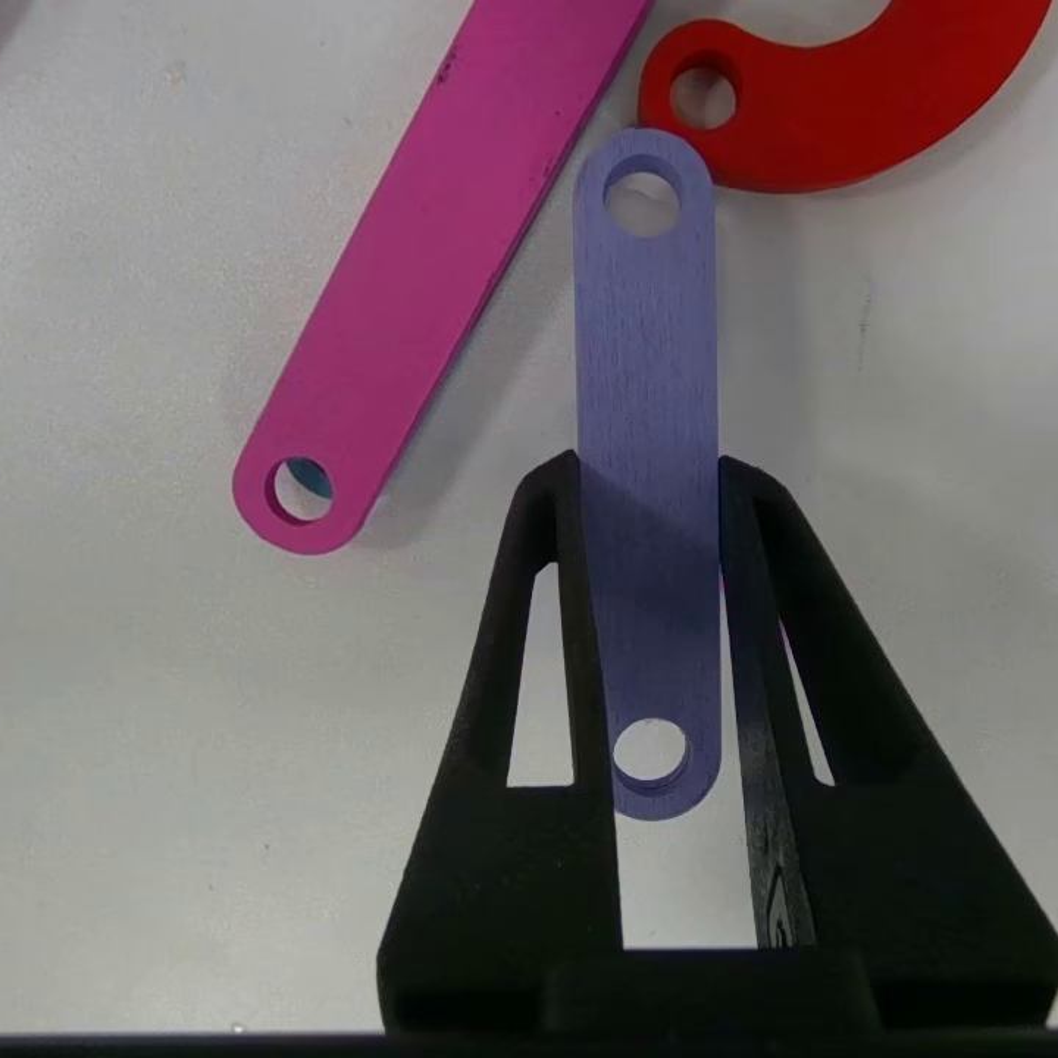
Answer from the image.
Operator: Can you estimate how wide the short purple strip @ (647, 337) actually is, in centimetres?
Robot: 1.7
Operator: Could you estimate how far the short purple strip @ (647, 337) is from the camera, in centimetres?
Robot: 11.6
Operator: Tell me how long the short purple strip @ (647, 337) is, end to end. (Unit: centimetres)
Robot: 8.8
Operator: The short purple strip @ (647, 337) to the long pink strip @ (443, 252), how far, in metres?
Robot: 0.035
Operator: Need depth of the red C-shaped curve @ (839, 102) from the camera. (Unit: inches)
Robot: 5.1
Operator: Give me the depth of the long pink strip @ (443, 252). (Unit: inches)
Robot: 5.2
